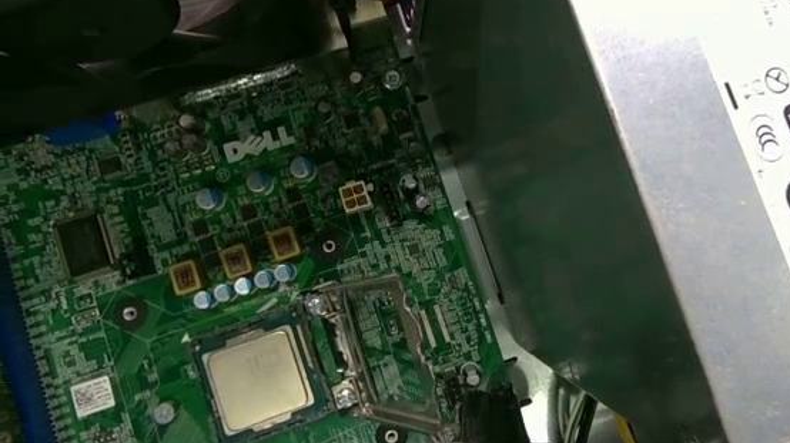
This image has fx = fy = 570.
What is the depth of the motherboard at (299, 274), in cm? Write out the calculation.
True size: about 16.0 cm
Endpoints: (30, 353), (457, 228)
Apparent size = sqrt((457 - 30)^2 + (353 - 228)^2) = 445 px
Depth = focal length * true size / apparent size = 570 * 16.0 / 445 = 20.5 cm
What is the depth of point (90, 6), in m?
0.114
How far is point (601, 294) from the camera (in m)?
0.118
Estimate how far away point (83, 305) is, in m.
0.203
